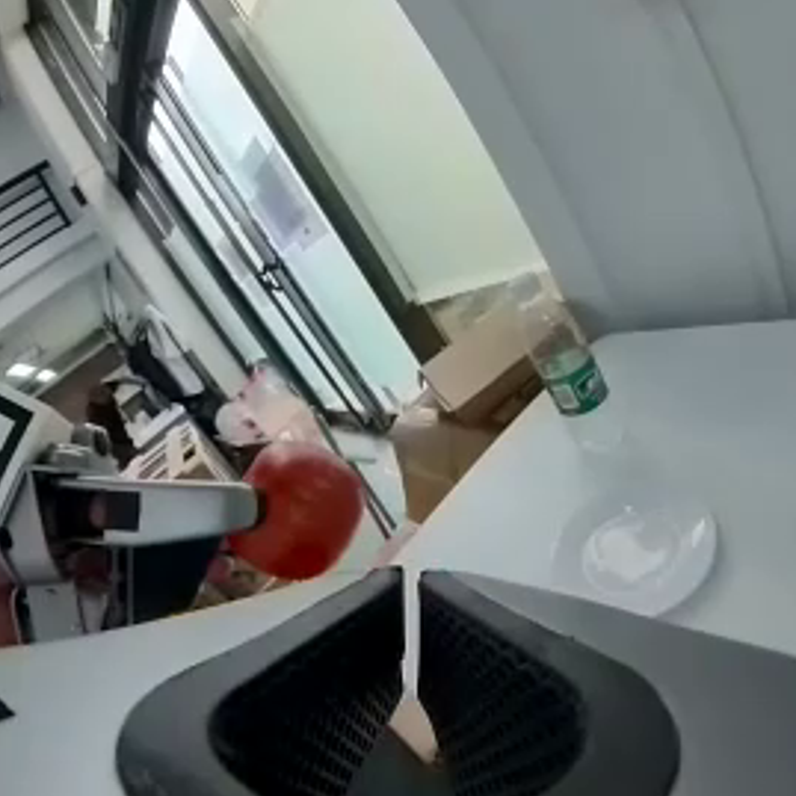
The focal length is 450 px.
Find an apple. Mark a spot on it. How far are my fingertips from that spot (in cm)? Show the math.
Where the fingertips would meet: at (386, 559), depth ≈ 10.7 cm
Apple: at (303, 513), depth ≈ 22.1 cm
Forward = object depth − fingertip depth = 22.1 − 10.7 = 11.4 cm
Right of the fingertips ≈ -5.0 cm
Down from the fingertips ≈ 3.3 cm
Total distance = √(forward² + right² + down²) = √(11.4² + (-5.0)² + 3.3²) = 12.9 cm
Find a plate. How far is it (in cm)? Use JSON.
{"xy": [637, 548], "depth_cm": 35.0}
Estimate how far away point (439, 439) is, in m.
0.841
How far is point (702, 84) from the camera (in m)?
0.451
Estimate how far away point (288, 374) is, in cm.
284.3
